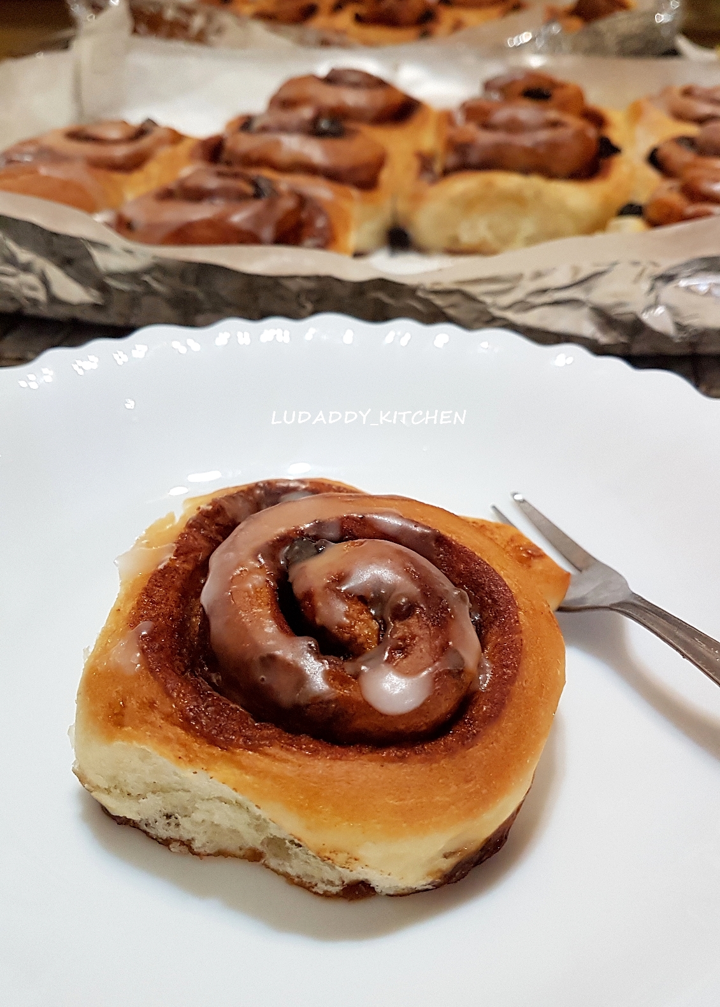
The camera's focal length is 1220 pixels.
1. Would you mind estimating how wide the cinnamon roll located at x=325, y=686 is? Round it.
About 3 in.
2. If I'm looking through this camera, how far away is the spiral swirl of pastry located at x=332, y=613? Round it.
About 8 in.
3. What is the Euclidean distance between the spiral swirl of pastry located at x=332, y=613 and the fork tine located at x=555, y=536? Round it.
About 3 in.
